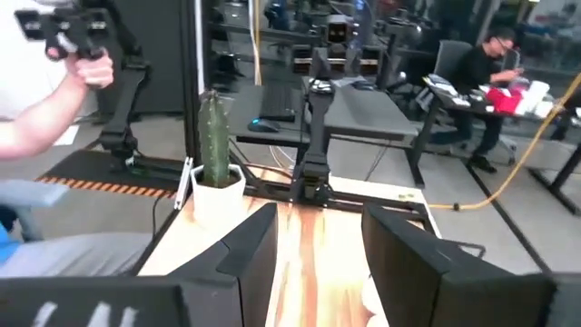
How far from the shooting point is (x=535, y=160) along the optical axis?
3.321 metres

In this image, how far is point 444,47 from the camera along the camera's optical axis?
10.273 ft

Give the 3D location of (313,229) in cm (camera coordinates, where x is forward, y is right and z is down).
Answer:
(83.9, 4.7, 18.6)

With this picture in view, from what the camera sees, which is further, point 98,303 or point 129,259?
point 129,259

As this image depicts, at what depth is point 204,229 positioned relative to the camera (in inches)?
31.04

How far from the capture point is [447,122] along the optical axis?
10.522 feet

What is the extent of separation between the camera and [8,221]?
95.4cm

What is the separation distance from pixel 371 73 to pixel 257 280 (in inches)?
23.48

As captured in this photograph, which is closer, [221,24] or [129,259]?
[129,259]

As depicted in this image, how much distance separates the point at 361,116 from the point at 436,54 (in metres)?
2.588

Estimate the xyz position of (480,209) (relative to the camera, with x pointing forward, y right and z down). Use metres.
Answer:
(2.508, 1.573, 0.390)

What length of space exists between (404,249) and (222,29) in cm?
396.3

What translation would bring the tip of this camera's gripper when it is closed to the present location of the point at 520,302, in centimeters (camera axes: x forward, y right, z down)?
(-6.8, 2.1, 0.1)

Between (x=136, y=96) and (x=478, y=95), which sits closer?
(x=136, y=96)

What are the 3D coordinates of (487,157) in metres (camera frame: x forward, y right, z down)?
(3.259, 2.115, -0.069)

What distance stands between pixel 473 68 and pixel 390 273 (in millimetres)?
3441

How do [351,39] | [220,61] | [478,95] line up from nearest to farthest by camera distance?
[351,39], [478,95], [220,61]

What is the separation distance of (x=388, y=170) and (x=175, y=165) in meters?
2.311

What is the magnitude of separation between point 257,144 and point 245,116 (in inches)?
6.52

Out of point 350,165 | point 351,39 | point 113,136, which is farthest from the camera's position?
point 350,165

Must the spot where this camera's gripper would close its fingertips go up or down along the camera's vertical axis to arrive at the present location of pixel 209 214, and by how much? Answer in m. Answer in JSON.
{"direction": "down", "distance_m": 0.112}

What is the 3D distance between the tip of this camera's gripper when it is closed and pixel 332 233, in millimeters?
752

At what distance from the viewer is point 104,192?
207.9 centimetres

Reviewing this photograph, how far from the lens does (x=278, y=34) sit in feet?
10.762

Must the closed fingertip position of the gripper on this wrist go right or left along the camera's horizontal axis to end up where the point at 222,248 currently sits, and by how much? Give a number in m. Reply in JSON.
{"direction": "left", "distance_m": 0.028}

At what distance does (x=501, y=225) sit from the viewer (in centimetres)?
234.4

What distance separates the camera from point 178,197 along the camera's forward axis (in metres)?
0.852
